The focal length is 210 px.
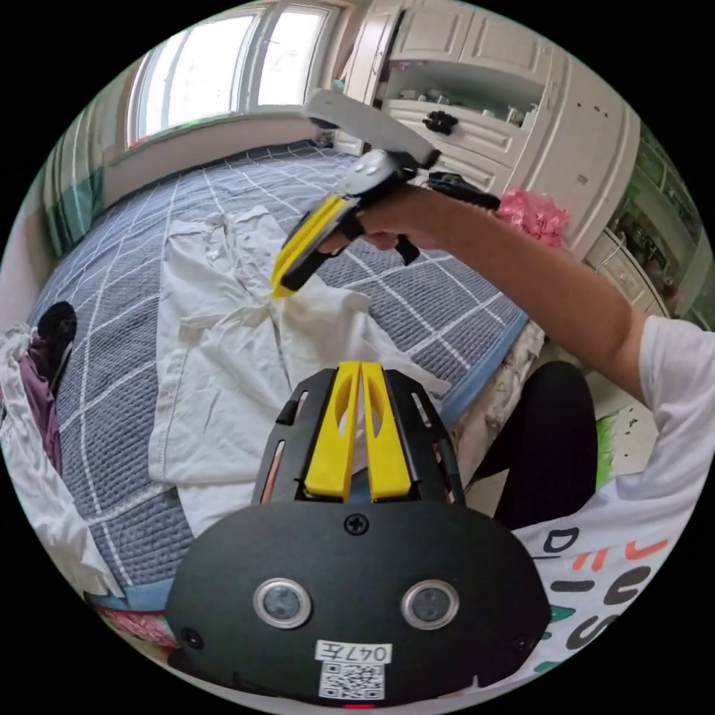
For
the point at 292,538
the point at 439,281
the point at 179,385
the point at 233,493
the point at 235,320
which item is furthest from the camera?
the point at 439,281

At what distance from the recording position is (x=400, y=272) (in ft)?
1.428

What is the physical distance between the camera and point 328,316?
11.82 inches

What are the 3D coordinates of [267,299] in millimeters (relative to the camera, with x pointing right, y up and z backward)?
(-143, 97, -298)

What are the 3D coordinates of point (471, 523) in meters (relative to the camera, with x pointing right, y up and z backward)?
(0.032, -0.045, -0.043)

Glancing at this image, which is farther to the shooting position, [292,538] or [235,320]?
[235,320]

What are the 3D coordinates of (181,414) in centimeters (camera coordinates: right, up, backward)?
(-20.8, -6.1, -18.6)

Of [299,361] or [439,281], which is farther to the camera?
[439,281]

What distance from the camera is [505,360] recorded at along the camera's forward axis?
364 mm

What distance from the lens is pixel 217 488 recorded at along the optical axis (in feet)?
0.511

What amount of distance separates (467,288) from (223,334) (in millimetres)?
520

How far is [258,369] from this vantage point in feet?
0.732

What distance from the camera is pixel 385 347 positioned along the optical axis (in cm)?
30.3

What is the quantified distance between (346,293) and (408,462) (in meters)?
0.305

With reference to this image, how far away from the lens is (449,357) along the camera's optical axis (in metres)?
0.331

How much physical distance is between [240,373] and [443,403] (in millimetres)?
267

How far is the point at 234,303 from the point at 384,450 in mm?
317

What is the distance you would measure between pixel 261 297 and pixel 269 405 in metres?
0.182

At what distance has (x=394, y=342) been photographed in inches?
12.80

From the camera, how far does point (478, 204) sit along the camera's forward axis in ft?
2.162

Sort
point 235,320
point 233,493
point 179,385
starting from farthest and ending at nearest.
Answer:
point 235,320, point 179,385, point 233,493

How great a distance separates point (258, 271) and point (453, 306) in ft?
1.300

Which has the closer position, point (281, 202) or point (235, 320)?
point (235, 320)
